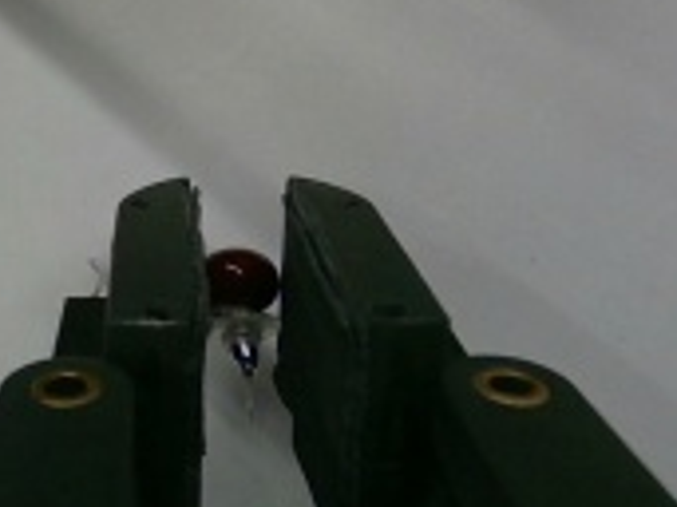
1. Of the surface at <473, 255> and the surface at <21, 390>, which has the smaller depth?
The surface at <21, 390>.
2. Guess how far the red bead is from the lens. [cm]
9.6 cm.
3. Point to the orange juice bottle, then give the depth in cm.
I can't spot any orange juice bottle.
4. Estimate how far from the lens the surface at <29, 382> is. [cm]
6.6 cm.
